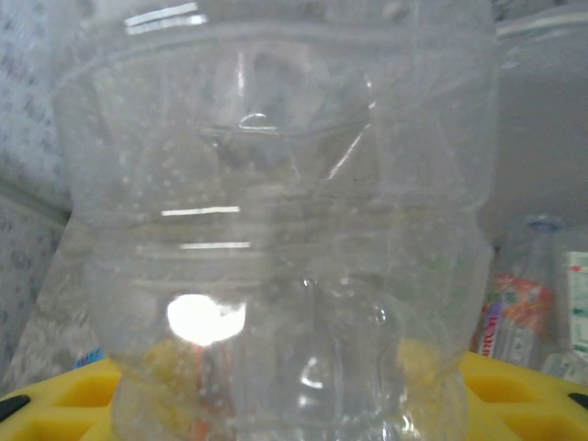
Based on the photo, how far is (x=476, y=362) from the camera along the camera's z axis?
0.07m

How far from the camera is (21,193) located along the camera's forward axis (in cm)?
75.2

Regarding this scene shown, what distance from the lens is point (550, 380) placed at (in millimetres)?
67

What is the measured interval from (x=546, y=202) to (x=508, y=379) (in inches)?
11.11

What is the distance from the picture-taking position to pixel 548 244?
1.054 feet

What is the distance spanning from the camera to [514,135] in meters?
0.25

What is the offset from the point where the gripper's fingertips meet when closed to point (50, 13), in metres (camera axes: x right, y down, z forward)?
(-0.282, -0.273, 0.314)

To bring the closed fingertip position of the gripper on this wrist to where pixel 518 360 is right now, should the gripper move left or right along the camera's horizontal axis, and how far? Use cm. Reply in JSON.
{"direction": "right", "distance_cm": 17.1}

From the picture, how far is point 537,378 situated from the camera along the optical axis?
0.220 ft

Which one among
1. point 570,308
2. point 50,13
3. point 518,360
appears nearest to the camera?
point 570,308

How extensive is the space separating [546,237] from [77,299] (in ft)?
2.40

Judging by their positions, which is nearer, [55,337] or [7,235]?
[55,337]

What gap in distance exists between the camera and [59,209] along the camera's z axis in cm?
81.9

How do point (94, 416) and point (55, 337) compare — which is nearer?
point (94, 416)

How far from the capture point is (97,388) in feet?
0.23

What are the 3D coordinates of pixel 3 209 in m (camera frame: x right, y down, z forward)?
(-0.603, -0.025, 0.733)

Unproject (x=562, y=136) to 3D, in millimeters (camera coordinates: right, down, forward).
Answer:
(177, -56, 235)

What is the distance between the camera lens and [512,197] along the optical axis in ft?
1.03

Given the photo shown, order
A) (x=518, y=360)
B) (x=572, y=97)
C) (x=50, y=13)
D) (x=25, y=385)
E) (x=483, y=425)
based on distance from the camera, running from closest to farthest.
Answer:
(x=483, y=425)
(x=572, y=97)
(x=518, y=360)
(x=50, y=13)
(x=25, y=385)

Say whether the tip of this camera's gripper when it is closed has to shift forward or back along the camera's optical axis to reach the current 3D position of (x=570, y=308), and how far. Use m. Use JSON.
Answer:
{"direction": "forward", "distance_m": 0.155}

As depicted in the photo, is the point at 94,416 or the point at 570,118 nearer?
the point at 94,416

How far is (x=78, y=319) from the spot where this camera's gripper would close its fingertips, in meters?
0.69

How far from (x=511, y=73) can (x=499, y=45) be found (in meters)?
0.02

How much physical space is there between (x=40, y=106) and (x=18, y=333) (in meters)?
0.49

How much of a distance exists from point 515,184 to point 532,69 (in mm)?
115

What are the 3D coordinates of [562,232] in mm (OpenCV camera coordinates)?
(213, 10, 282)

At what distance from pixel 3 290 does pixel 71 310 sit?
0.605ft
